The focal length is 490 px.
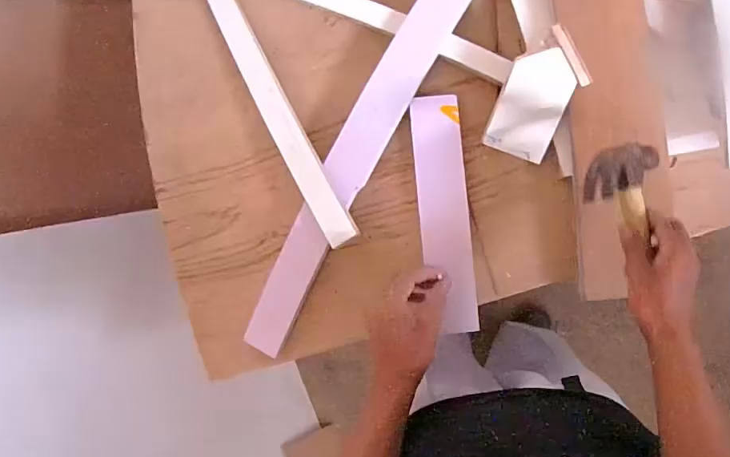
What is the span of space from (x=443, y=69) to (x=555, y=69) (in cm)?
14.7

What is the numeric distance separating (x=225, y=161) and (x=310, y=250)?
198 mm

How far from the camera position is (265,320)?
645 mm

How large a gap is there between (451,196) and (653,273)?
0.887 feet

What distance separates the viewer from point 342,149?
2.030ft

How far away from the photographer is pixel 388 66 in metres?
0.609

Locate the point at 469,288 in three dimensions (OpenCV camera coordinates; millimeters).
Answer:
(131, 76, 608)

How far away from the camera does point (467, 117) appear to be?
62.5cm

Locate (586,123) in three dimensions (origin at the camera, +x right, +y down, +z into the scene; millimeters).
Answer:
(269, -136, 557)

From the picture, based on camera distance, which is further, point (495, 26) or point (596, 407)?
point (495, 26)

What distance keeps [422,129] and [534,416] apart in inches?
14.73

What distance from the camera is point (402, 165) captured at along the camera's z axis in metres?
0.639

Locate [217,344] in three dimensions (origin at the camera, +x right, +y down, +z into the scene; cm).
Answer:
(-22.1, 16.3, 69.0)

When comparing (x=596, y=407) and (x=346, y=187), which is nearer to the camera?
(x=596, y=407)

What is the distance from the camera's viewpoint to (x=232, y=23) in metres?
0.656

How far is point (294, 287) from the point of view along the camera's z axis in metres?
0.626

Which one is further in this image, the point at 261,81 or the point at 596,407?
the point at 261,81

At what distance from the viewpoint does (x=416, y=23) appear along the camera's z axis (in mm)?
603

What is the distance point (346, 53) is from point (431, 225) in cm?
26.2

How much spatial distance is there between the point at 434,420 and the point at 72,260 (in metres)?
1.022

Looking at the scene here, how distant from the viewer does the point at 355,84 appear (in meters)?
0.638
